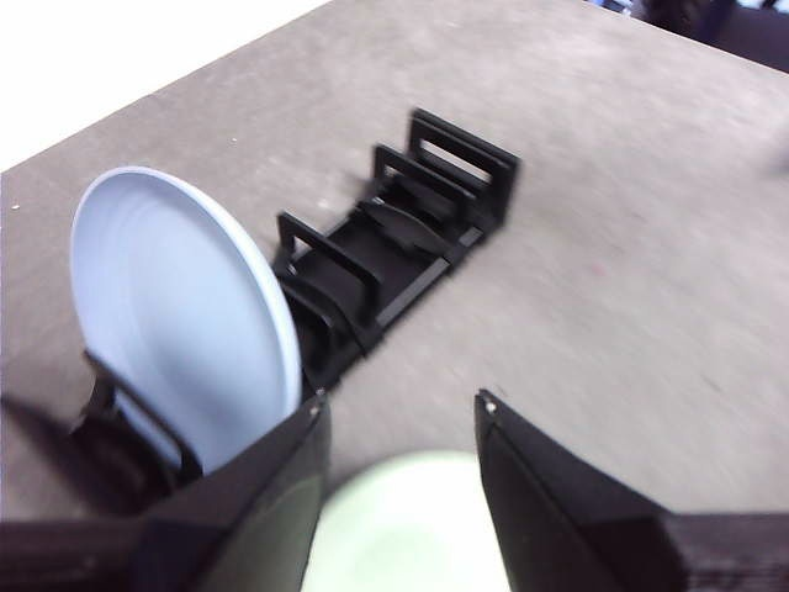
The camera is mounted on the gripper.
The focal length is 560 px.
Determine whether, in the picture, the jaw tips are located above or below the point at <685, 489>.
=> above
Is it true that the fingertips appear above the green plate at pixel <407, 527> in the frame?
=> yes
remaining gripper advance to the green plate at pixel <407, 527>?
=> approx. 17.2 cm
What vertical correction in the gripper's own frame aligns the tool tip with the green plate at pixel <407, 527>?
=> down by 19.4 cm
